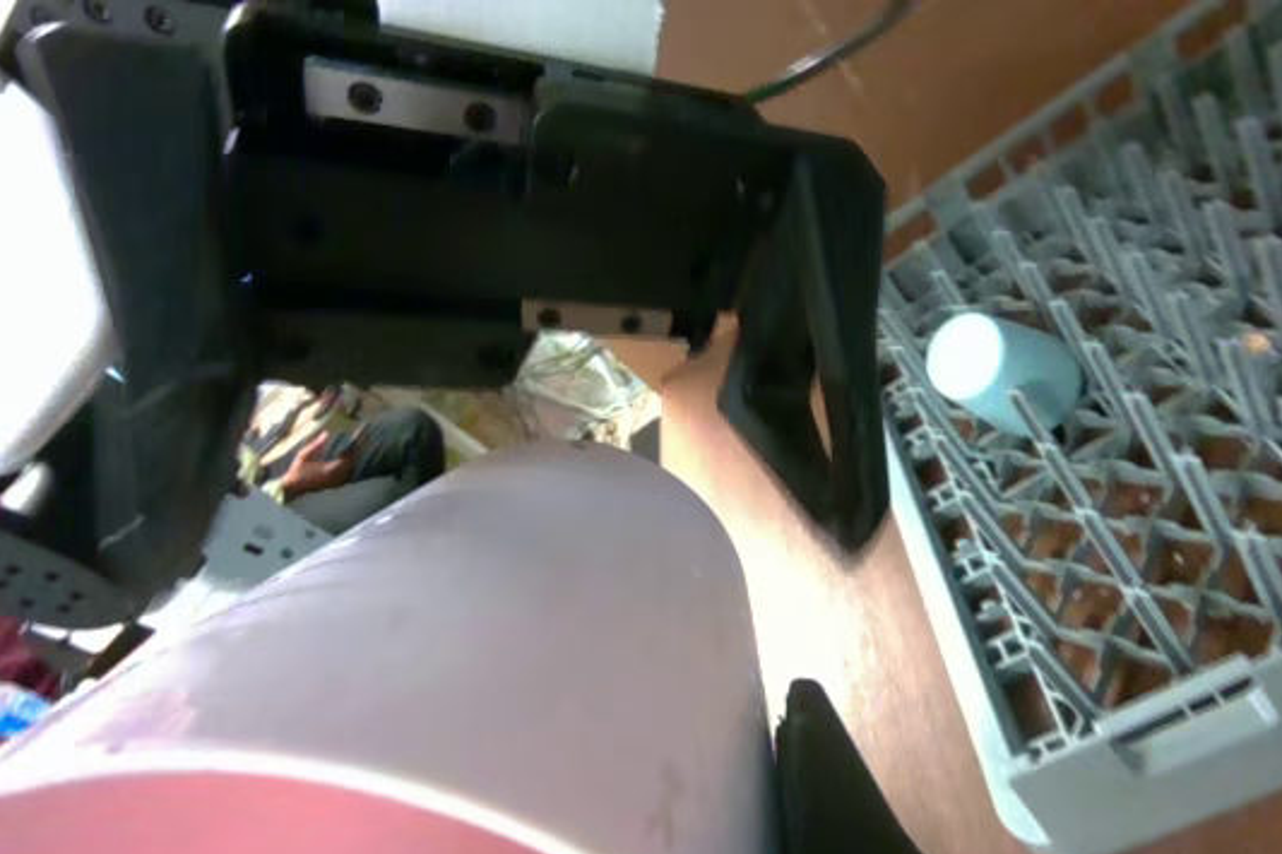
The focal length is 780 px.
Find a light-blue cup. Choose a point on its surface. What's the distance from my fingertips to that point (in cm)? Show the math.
Where the fingertips would meet: at (758, 717), depth ~ 9.5 cm
Light-blue cup: at (994, 357), depth ~ 49.6 cm
Ahead = object depth - fingertip depth = 49.6 - 9.5 = 40.1 cm
Right of the fingertips ~ 14.9 cm
Down from the fingertips ~ -8.2 cm
Total distance = sqrt(ahead**2 + right**2 + down**2) = sqrt(40.1**2 + 14.9**2 + (-8.2)**2) = 43.6 cm
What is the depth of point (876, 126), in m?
0.745
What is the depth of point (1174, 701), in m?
0.311
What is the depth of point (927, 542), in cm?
52.5
